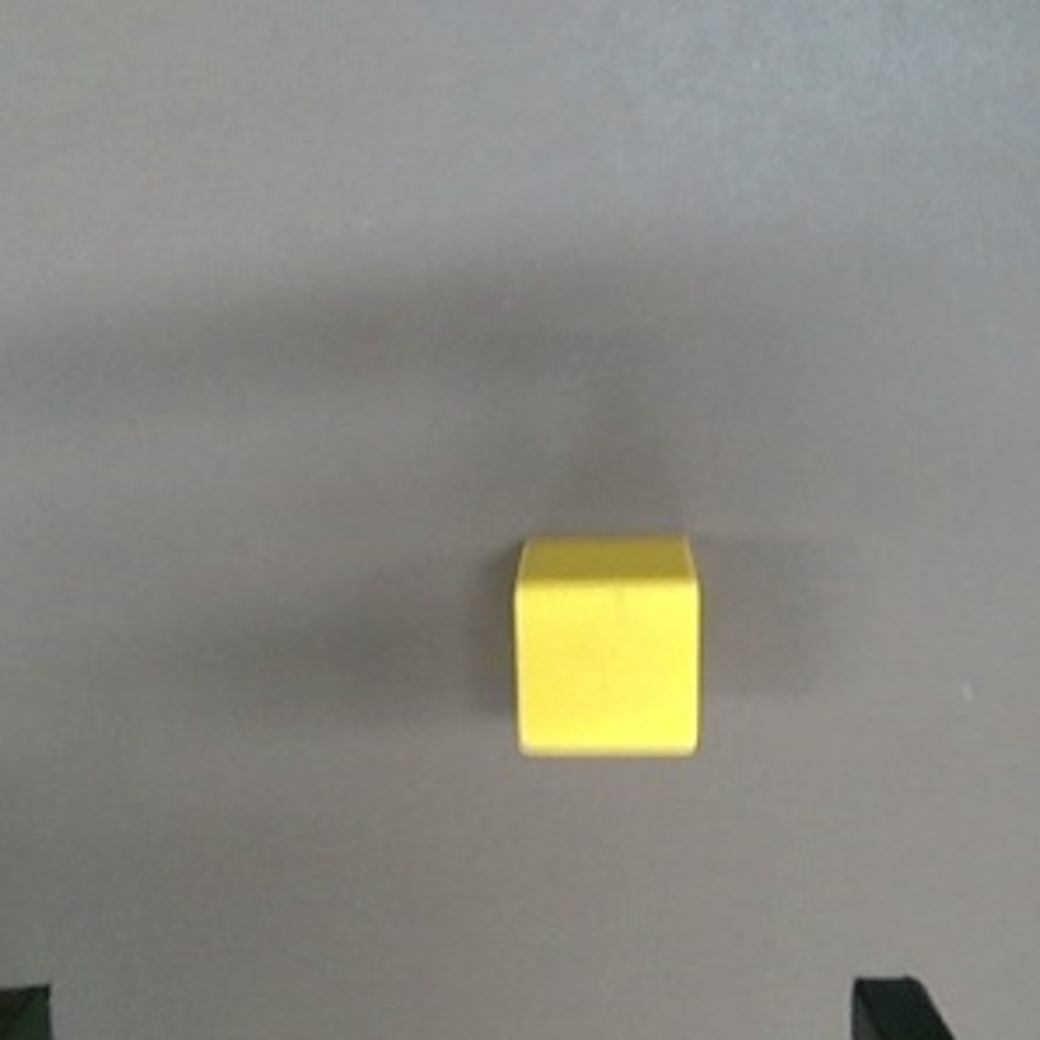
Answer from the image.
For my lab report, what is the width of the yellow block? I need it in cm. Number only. 5.0
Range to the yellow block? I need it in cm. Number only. 36.9
